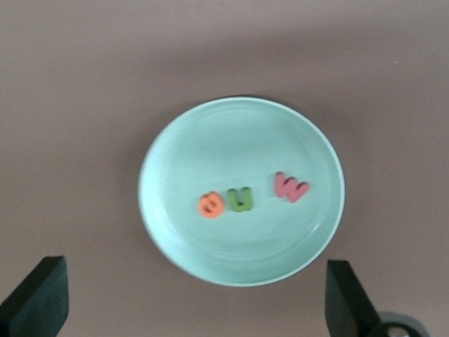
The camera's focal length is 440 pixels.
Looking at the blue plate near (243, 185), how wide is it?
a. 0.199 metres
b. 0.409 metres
a.
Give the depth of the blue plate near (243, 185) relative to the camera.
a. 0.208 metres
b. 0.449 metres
b.
